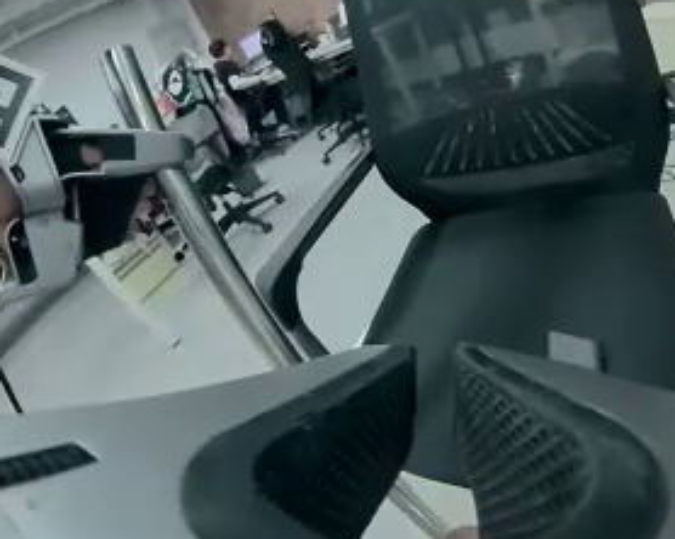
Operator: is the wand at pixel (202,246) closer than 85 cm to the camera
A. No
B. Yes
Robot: B.
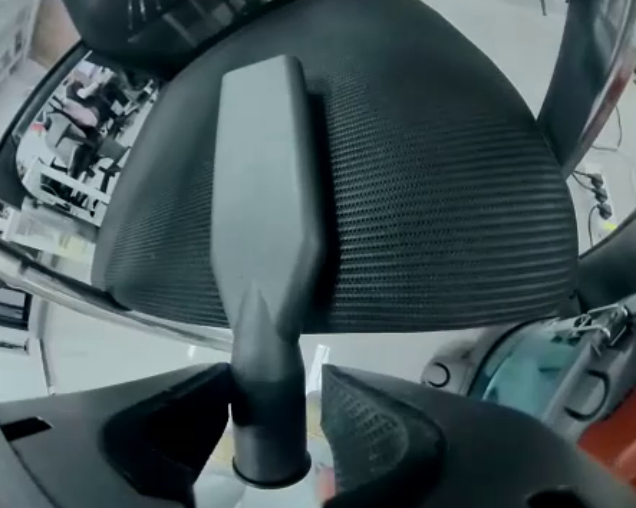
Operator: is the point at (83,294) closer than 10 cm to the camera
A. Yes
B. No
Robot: B.
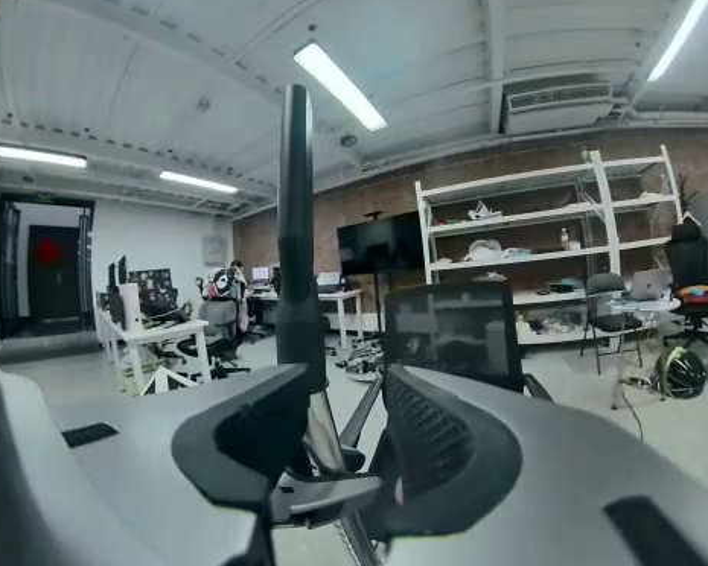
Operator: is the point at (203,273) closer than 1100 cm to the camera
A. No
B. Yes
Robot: B.
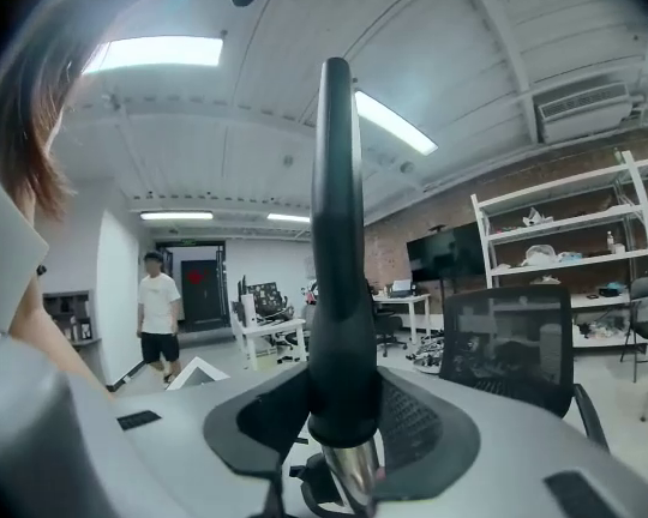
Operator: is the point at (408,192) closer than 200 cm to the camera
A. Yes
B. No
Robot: B.
